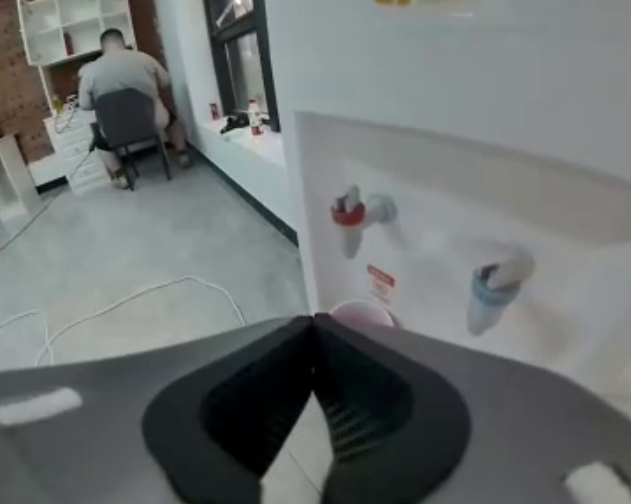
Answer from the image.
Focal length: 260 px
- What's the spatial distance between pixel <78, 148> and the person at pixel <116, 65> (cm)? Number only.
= 98.9
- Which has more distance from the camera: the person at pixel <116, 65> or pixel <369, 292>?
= person at pixel <116, 65>
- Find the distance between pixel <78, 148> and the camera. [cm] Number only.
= 174.0
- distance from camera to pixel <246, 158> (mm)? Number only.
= 1293
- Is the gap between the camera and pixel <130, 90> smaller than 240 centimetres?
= yes
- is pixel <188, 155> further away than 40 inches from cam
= yes
